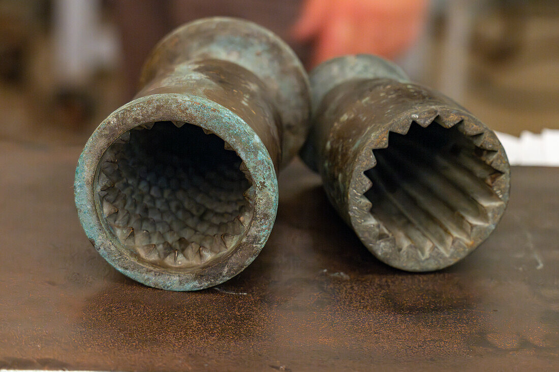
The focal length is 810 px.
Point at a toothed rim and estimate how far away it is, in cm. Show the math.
Position in the image: (207, 122)
Opposite edges: (91, 137), (267, 238)
Apparent size = √((267 - 91)² + (238 - 137)²) = 203 px
Real size ≈ 11.1 cm
Distance = focal length × real size / apparent size = 810 × 11.1 / 203 = 44.3 cm
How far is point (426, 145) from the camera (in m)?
0.557
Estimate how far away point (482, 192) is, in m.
0.495
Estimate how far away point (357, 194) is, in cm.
47.3
